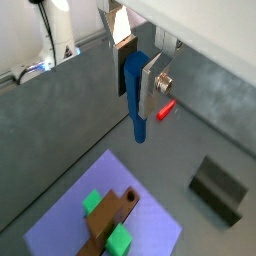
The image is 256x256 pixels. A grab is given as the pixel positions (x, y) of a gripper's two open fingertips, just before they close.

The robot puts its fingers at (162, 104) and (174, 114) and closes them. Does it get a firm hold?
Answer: Yes

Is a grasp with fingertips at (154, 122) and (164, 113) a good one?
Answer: No

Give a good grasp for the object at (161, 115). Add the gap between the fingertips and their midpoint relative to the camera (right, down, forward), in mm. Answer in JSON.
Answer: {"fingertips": [[163, 105], [171, 116]], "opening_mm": 51, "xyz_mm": [163, -52, 606]}

